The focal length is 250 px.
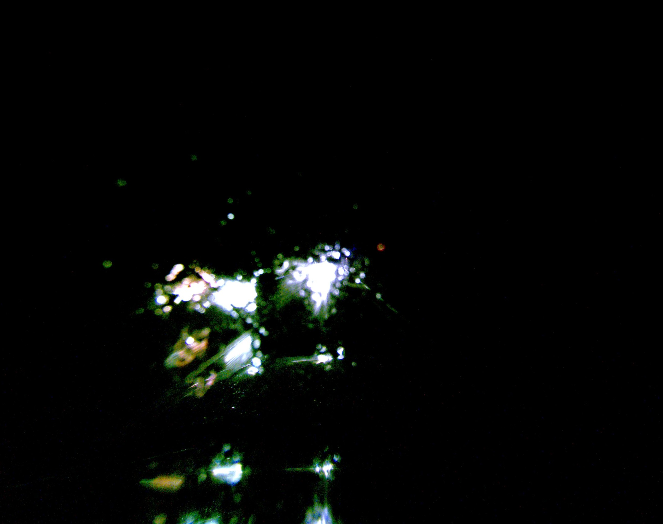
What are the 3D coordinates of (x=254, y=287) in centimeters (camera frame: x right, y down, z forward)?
(-258, 84, 789)

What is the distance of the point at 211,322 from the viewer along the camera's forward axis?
281 inches

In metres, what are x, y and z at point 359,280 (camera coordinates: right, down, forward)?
(1.91, 1.62, 20.28)

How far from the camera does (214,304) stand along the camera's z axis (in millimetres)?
7351

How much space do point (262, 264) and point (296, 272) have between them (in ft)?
84.5

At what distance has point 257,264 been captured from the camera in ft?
31.1

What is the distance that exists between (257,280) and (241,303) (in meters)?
0.86

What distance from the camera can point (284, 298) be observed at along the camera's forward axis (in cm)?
1009

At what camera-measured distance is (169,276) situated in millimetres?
39638

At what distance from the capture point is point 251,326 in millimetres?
6006

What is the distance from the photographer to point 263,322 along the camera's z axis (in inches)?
266

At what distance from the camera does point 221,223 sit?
53841 mm

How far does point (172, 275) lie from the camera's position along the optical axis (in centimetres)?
4237

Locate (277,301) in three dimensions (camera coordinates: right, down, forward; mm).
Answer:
(-2260, 1558, 9488)
